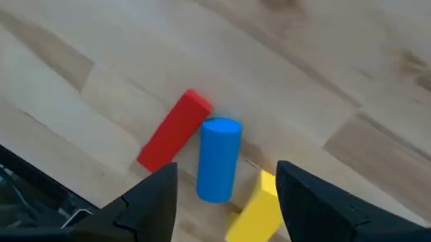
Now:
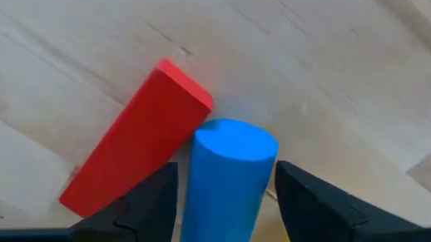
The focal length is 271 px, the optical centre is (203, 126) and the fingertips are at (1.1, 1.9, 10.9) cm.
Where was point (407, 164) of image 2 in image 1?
[319, 141]
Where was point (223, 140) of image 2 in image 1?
[215, 126]
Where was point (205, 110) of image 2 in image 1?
[208, 112]
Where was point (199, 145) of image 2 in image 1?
[203, 127]
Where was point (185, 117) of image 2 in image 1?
[198, 116]
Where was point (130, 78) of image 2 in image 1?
[172, 98]
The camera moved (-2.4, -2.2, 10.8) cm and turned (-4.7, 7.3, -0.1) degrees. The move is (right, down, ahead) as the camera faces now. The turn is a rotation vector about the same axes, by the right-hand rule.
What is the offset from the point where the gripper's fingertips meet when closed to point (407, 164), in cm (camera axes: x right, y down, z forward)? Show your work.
Match in image 1: (319, 141)
Lens distortion: small
With the camera's turn undone = (319, 141) rotated by (4.7, -7.3, 0.1) degrees = (280, 119)
Disparity in x = 280 − 407 = -127 px
Pixels from centre = 280 − 203 = 77 px
Depth = (focal length × move right − pixels from centre × move ahead) ÷ disparity = (271 × (-2.4) − 77 × 10.8) ÷ (-127) = (-650.4 − 831.6) ÷ (-127) = -1482 ÷ (-127) = 11.7 cm
Right of the camera = (x − centre x) × depth ÷ focal length = (407 − 203) × 11.7 ÷ 271 = 8.8 cm
Down from the camera = (y − centre y) × depth ÷ focal length = (164 − 126) × 11.7 ÷ 271 = 1.6 cm
Offset = (right, down, depth) − fingertips = (8.8, 1.6, 11.7) − (1.1, 1.9, 10.9) = (7.7, -0.3, 0.8) cm
Would closing now pinch that exact spot? no
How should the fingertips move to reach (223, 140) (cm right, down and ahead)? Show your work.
Match in image 1: (215, 126)
Lens distortion: small
With the camera's turn undone = (215, 126) rotated by (4.7, -7.3, 0.1) degrees = (180, 104)
Disparity in x = 180 − 223 = -43 px
Pixels from centre = 180 − 203 = -23 px
Depth = (focal length × move right − pixels from centre × move ahead) ÷ disparity = (271 × (-2.4) − (-23) × 10.8) ÷ (-43) = (-650.4 − (-248.4)) ÷ (-43) = -402 ÷ (-43) = 9.3 cm
Right of the camera = (x − centre x) × depth ÷ focal length = (223 − 203) × 9.3 ÷ 271 = 0.7 cm
Down from the camera = (y − centre y) × depth ÷ focal length = (140 − 126) × 9.3 ÷ 271 = 0.5 cm
Offset = (right, down, depth) − fingertips = (0.7, 0.5, 9.3) − (1.1, 1.9, 10.9) = (-0.4, -1.4, -1.6) cm
Would closing now pinch that exact spot? no
